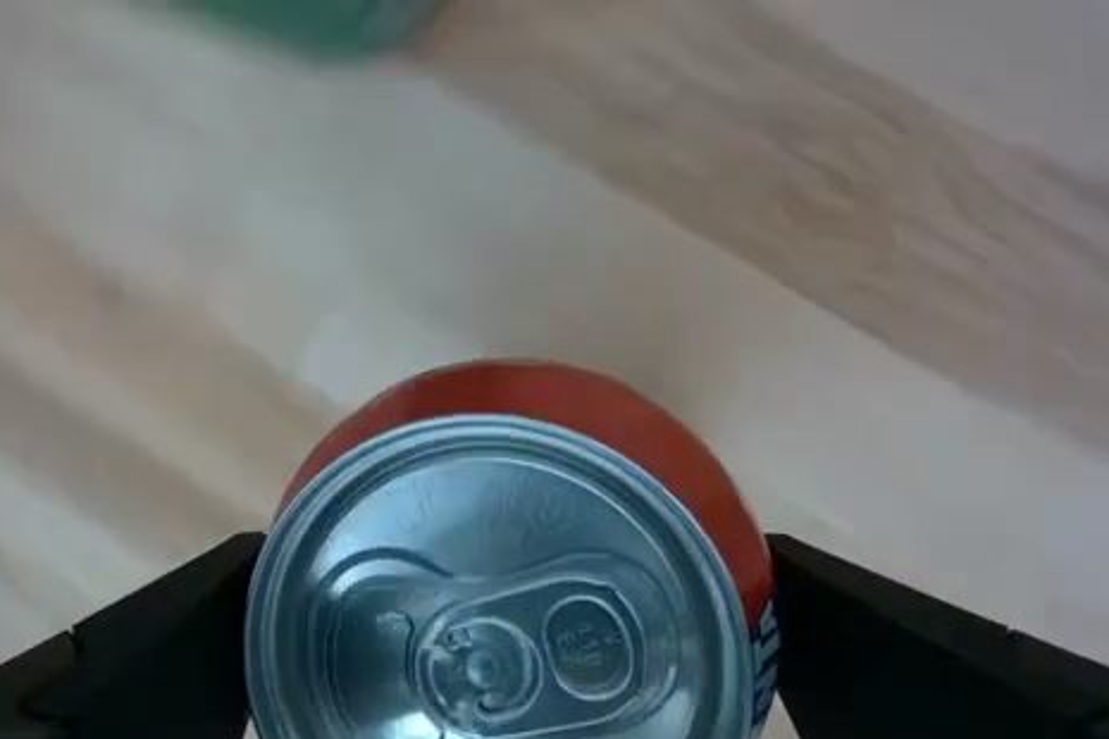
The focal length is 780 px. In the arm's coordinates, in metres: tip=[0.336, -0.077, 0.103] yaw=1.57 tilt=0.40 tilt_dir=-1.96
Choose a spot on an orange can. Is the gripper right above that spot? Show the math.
Orange can: at (511, 625)
Going straight down, the gripper lands at: (513, 572)
Gap right in the image ~ 0.007 m
Gap up in the image ~ 0.004 m
Image right, in the arm's axes = (cos(yaw), sin(yaw)) = (cos(1.57), sin(1.57)) = (0.001, 1.000)
Image up, in the arm's axes = (-sin(yaw), cos(yaw)) = (-1.000, 0.001)
Move = gap right * image right + gap up * image up = 0.007 * (0.001, 1.000) + 0.004 * (-1.000, 0.001) = (-0.004, 0.007) m
Target = tip + move = (0.336, -0.077) + (-0.004, 0.007) = (0.332, -0.070) m
Distance to move = sqrt((-0.004)**2 + 0.007**2) = 0.008 m
Lined up (within 0.02 m)? 0.008 < 0.02, so yes
